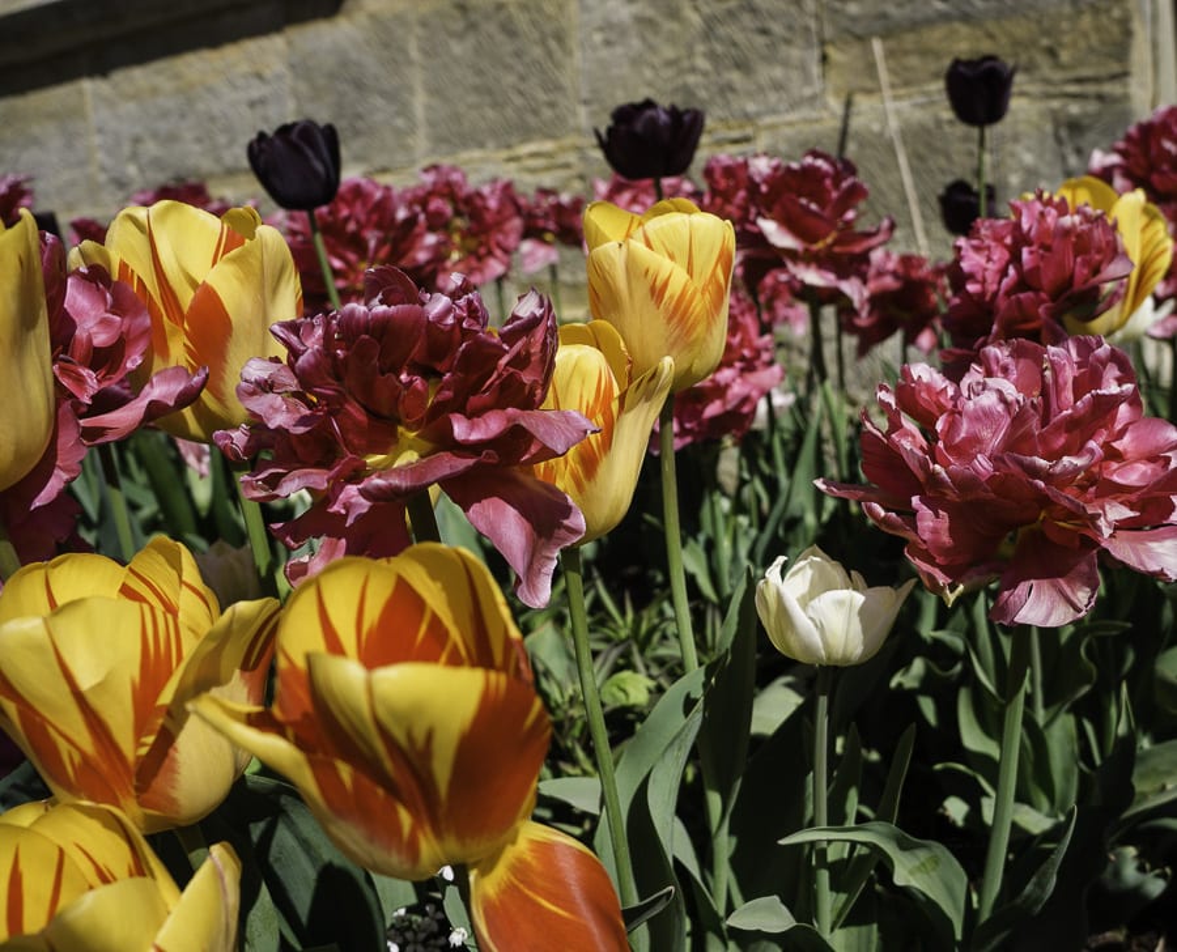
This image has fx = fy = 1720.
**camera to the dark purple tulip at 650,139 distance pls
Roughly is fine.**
109 cm

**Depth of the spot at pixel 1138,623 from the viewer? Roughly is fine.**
101 cm

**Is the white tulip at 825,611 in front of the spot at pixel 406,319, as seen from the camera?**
nope

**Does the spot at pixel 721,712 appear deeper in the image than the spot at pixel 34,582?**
yep

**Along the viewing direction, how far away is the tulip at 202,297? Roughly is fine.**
68 cm

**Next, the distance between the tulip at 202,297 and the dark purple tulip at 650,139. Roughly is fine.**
48 cm

